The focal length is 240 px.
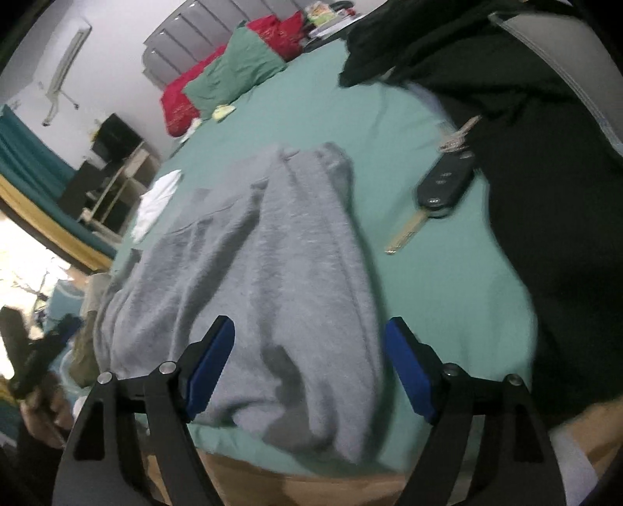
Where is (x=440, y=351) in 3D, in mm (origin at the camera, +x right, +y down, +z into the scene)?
(80, 56, 124)

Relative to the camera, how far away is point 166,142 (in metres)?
1.76

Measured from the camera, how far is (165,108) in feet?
3.92

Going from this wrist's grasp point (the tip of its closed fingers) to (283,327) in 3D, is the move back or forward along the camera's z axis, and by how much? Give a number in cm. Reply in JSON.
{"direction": "forward", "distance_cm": 2.4}

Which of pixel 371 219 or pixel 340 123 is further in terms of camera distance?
pixel 340 123

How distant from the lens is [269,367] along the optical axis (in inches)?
5.63

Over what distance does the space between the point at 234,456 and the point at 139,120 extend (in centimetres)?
245.7

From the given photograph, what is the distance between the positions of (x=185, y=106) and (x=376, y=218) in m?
1.60

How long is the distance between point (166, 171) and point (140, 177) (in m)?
1.20

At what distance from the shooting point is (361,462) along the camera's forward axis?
0.10m

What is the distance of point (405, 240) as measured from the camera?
0.563 feet

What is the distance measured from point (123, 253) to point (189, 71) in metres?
1.34

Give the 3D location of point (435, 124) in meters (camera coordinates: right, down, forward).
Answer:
(0.144, -0.153, 0.213)

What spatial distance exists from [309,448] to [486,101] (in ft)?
1.04

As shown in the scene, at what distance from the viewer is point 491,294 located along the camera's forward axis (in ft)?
0.39

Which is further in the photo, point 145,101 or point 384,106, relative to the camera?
point 145,101

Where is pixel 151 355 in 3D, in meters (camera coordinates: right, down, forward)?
(-0.179, 0.109, 0.214)

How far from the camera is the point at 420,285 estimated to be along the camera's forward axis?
0.15 m

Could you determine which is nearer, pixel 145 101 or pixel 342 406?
pixel 342 406

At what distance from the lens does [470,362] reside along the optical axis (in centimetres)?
10.9

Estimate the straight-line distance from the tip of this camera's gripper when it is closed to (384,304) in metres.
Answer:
0.06

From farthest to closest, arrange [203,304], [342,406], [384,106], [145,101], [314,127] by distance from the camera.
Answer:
1. [145,101]
2. [314,127]
3. [384,106]
4. [203,304]
5. [342,406]

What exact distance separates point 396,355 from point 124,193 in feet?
7.92

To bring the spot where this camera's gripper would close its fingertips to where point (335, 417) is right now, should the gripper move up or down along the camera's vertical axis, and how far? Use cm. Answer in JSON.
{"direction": "down", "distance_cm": 5.1}

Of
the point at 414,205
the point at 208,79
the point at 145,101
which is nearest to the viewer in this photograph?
the point at 414,205

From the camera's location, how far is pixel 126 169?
146.1 cm

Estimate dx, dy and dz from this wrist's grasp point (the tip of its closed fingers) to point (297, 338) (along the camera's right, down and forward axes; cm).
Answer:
(-0.8, 1.3, 1.4)
